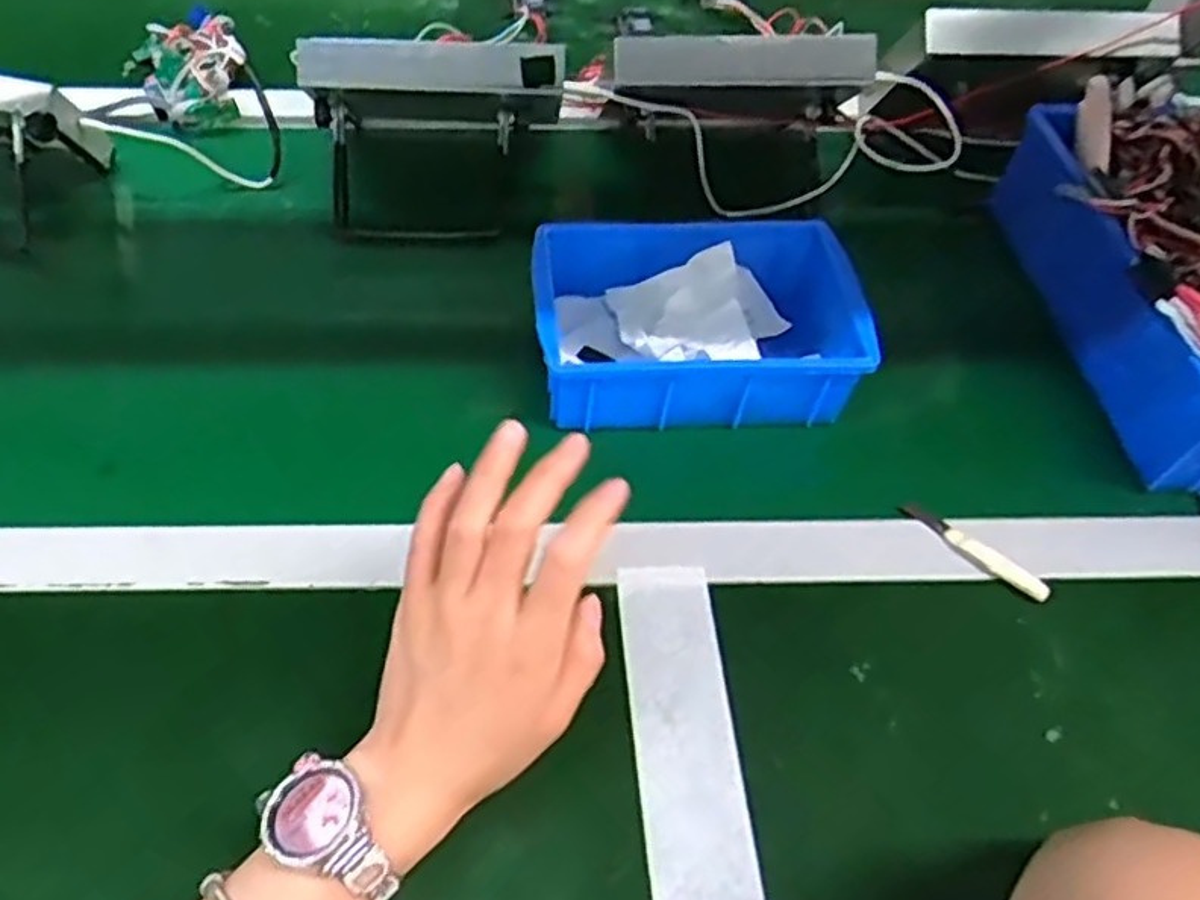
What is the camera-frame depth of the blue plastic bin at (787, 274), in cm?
57.5
